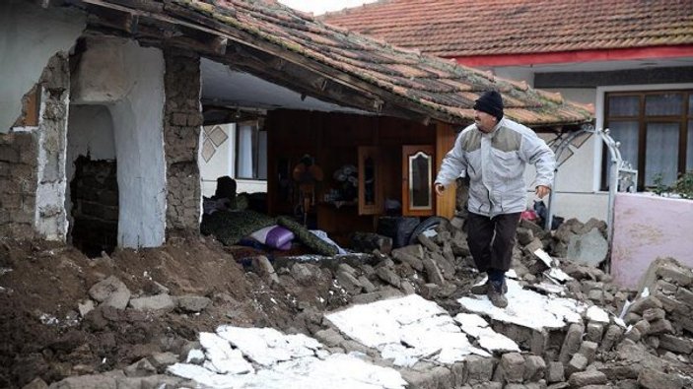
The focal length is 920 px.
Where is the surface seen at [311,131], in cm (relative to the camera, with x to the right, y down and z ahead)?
(-43, -77, 1120)

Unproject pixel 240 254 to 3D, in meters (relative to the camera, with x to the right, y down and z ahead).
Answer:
(-1.02, 0.58, 8.83)

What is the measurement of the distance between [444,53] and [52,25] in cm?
982

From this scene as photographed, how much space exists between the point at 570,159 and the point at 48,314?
10.5 metres

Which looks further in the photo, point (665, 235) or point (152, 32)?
point (665, 235)

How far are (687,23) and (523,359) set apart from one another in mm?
8242

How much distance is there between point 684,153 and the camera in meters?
14.0

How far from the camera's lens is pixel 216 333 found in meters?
6.14

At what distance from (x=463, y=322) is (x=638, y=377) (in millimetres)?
1439

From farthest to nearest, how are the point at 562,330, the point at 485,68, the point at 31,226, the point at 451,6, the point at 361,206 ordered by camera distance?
the point at 451,6 > the point at 485,68 > the point at 361,206 > the point at 562,330 > the point at 31,226

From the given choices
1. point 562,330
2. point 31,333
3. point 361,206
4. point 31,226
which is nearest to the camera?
point 31,333

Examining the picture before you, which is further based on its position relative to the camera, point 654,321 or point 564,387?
point 654,321

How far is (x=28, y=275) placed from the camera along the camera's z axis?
5949mm

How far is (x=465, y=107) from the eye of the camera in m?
9.57

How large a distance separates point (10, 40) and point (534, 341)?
4672 mm

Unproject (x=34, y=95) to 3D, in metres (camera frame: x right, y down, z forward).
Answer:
(-2.19, -0.70, 6.43)

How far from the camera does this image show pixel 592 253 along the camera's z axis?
11.2 meters

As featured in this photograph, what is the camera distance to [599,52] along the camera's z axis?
13.5 m

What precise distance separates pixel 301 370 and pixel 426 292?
251 centimetres

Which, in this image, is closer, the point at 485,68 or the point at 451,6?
the point at 485,68

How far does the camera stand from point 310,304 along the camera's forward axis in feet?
23.9

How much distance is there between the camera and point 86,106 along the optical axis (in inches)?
340

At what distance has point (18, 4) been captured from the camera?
6273 mm
